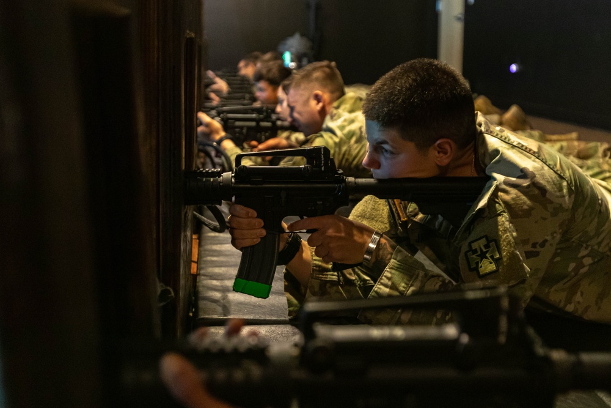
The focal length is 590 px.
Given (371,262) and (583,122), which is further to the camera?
(583,122)

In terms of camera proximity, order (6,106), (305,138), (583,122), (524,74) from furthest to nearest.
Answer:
(524,74)
(583,122)
(305,138)
(6,106)

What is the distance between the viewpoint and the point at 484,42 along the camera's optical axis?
17.8 ft

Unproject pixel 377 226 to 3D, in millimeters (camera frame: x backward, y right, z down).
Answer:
(-1576, 192, 60)

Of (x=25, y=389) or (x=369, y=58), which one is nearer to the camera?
(x=25, y=389)

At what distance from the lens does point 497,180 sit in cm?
116

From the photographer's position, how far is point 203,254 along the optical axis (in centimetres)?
194

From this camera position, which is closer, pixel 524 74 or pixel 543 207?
pixel 543 207

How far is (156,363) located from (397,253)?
0.81 meters

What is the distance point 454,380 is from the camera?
48 cm

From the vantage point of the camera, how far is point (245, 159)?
2.64m

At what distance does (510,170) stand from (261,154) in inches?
19.7

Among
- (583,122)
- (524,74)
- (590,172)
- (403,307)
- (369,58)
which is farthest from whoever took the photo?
(369,58)

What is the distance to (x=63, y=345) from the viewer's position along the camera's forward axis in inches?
17.3

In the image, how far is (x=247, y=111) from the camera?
3.41 m

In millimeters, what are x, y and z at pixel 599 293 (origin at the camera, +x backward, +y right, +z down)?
(-1319, 653, 199)

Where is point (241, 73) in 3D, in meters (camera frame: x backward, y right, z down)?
(-6.63, -0.71, -1.46)

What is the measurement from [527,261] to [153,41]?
81 centimetres

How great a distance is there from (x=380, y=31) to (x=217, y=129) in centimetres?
488

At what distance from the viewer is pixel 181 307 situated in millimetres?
1152

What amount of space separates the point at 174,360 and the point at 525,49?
15.8ft

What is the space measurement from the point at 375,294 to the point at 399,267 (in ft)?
0.26

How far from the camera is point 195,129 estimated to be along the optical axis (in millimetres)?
1370
